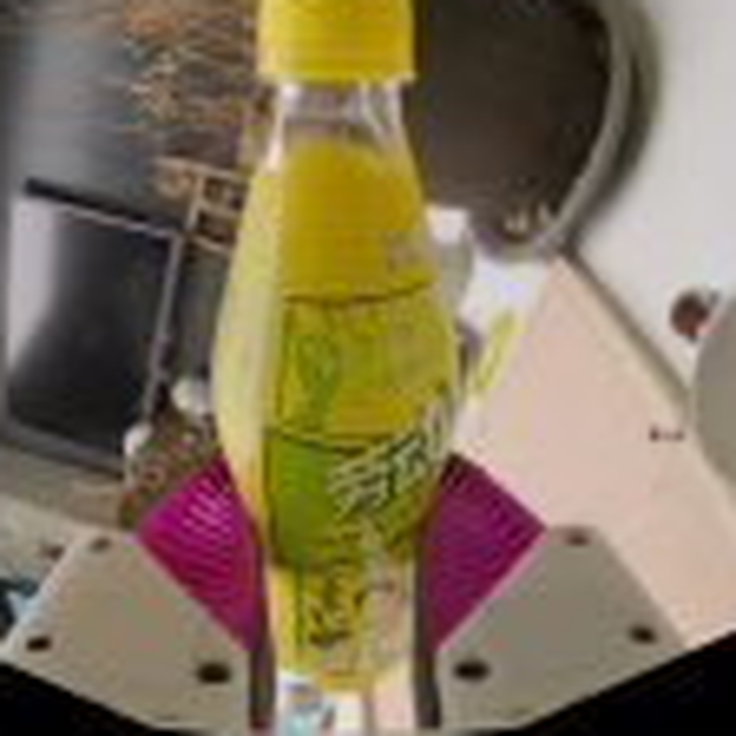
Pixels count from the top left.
Q1. 14 centimetres: is the point at 732,371 farther than that from the camera? Answer in JSON.
A1. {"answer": true}

Q2. Camera-to-point at 325,397 range (centimeters)? Answer in JSON.
A2. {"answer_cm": 10.7}

Q3. The point at 667,358: how much farther than the point at 726,417 (centimeters)? Answer in JSON.
A3. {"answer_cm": 13.0}

Q4. The point at 653,16 to the point at 82,351, how far (centimeters)? Answer in JSON.
A4. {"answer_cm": 304.5}

Q5. How far is the point at 653,16 from me, looking through this camera (centimeters)? Answer in JSON.
A5. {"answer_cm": 35.3}

